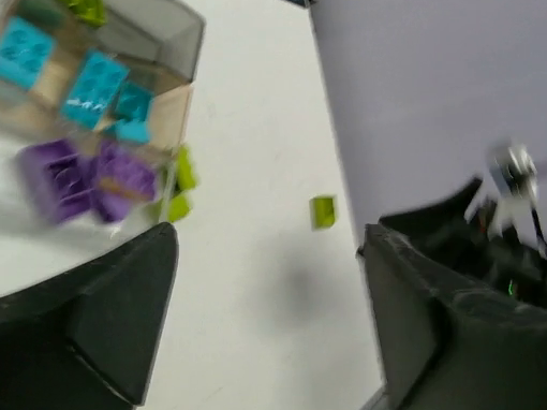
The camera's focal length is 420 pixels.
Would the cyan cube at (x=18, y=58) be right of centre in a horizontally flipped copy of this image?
Yes.
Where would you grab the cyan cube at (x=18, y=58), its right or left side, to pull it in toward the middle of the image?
Right.
